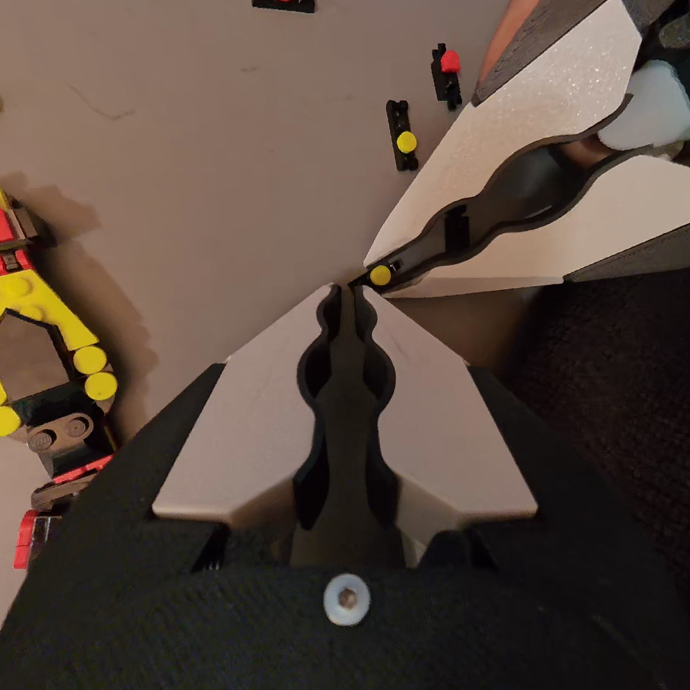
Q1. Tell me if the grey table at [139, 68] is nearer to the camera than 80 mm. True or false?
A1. false

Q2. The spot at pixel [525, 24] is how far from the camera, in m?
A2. 0.10 m

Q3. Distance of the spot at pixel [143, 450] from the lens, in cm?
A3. 8 cm

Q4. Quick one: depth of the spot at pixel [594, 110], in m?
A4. 0.11 m

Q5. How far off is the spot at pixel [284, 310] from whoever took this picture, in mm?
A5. 148 mm

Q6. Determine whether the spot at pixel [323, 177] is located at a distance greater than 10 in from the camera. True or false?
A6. false

